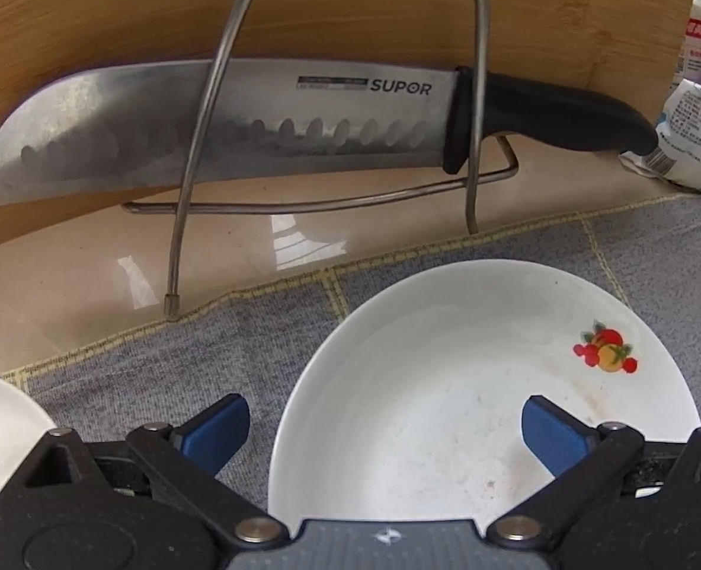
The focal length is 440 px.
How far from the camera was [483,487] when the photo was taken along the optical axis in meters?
0.156

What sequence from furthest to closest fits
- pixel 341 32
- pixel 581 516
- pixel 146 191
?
pixel 146 191 → pixel 341 32 → pixel 581 516

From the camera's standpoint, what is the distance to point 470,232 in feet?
0.666

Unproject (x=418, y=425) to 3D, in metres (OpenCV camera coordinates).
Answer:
(0.026, 0.054, 0.164)

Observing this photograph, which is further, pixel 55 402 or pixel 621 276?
pixel 621 276

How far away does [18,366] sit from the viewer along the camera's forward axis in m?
0.162

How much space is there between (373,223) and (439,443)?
10.5 cm

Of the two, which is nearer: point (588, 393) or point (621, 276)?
point (588, 393)

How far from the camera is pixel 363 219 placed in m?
0.210

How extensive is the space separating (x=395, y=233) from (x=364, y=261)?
0.87 inches

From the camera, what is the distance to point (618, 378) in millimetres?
170

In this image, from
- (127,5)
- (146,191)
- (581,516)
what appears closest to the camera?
(581,516)

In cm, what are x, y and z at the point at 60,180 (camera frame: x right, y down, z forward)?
(-10.0, -3.6, 12.5)

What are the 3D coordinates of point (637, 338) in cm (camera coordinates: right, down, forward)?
(12.6, 2.3, 16.4)

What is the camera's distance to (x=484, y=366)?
0.577 ft

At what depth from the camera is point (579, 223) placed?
0.223 metres

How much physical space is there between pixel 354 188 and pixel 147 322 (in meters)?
0.118

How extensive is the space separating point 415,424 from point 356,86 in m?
0.124

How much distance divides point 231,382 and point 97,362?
0.062m

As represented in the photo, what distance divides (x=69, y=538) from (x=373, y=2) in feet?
0.507

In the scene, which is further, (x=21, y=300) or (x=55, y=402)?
(x=21, y=300)

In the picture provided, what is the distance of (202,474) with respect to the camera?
77mm

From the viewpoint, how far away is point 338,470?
150 mm
